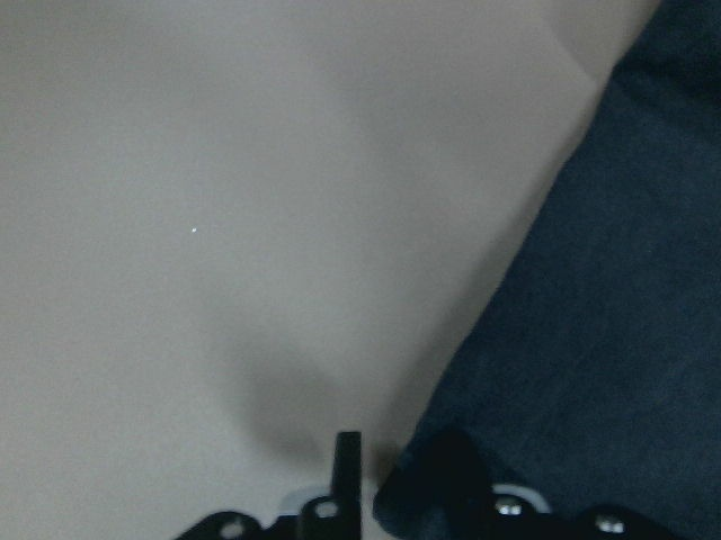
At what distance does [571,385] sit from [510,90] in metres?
0.107

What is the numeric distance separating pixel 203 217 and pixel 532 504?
14.2 centimetres

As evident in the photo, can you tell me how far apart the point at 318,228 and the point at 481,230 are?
5.8cm

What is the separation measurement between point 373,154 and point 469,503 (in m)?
0.119

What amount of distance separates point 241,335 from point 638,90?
0.167 meters

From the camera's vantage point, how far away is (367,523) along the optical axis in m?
0.177

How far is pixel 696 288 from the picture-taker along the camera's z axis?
0.588 ft

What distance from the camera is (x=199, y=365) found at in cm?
18.5

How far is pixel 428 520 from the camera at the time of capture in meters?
0.169

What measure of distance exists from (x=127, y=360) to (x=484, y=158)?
0.483ft

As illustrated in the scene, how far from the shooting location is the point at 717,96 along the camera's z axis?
17.9cm

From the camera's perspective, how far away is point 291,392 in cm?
18.2

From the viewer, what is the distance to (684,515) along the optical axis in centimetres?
17.2

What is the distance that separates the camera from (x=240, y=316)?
0.613 ft

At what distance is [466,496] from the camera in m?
0.140

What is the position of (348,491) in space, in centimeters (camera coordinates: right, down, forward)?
(-0.3, 5.4, 12.9)

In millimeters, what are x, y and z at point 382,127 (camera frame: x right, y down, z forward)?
(8, -53, 192)

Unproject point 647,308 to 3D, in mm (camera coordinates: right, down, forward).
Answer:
(98, 12, 180)
